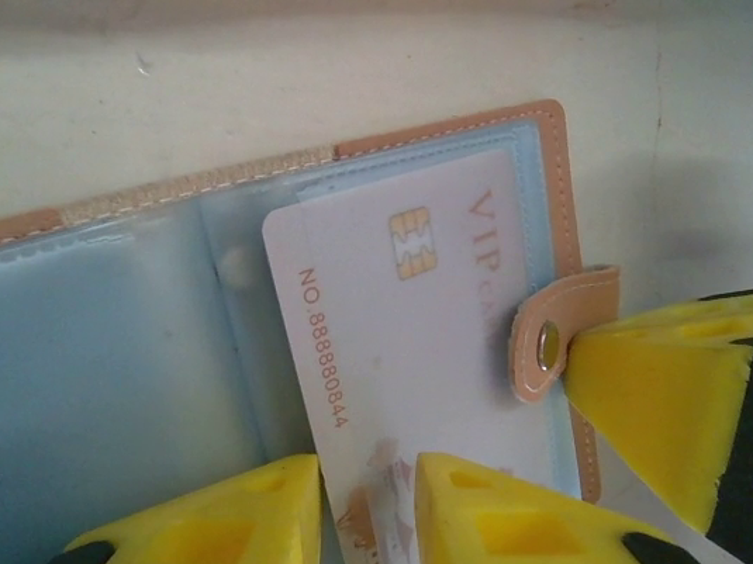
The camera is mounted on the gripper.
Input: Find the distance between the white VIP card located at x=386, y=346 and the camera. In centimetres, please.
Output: approx. 9.8 centimetres
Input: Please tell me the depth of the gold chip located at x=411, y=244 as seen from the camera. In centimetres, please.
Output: approx. 9.9 centimetres
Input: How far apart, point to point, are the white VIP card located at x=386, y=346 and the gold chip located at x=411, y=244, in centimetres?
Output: approx. 1.9 centimetres
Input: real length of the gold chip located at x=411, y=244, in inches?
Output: approx. 0.5 inches
